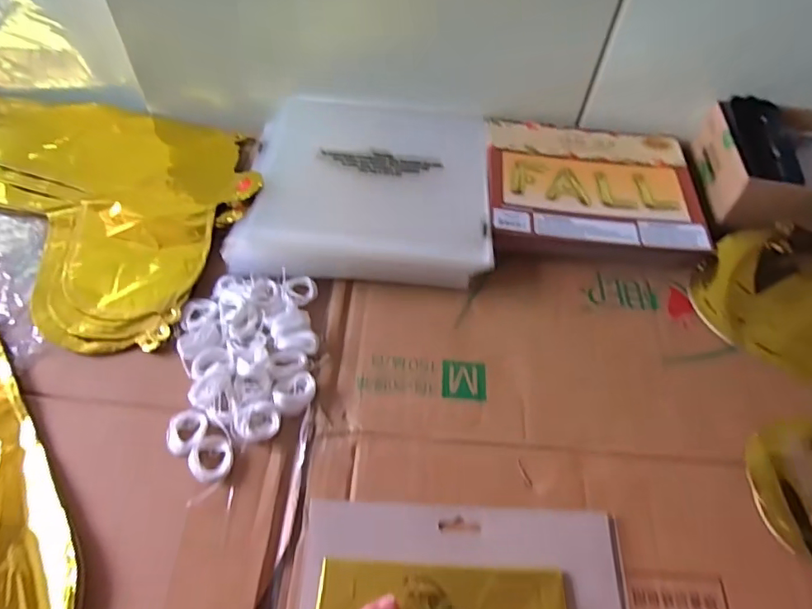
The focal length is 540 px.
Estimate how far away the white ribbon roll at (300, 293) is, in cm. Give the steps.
Opposite edges: (283, 288), (317, 288)
Actual size ≈ 2.8 cm
Size in the image = 317 - 283 = 34 px
Depth = focal length · actual size / size in the image = 540 · 2.8 / 34 = 44.5 cm
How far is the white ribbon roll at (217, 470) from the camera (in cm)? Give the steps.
Opposite edges: (210, 435), (210, 483)
Actual size ≈ 3.2 cm
Size in the image = 483 - 435 = 48 px
Depth = focal length · actual size / size in the image = 540 · 3.2 / 48 = 36.0 cm
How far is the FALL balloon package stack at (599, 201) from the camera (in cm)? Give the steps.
Opposite edges: (488, 190), (703, 210)
Actual size ≈ 20.7 cm
Size in the image = √((703 - 488)² + (210 - 190)²) = 216 px
Depth = focal length · actual size / size in the image = 540 · 20.7 / 216 = 51.8 cm
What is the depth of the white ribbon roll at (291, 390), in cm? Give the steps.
Opposite edges: (273, 403), (315, 382)
Actual size ≈ 3.4 cm
Size in the image = √((315 - 273)² + (403 - 382)²) = 47 px
Depth = focal length · actual size / size in the image = 540 · 3.4 / 47 = 39.1 cm
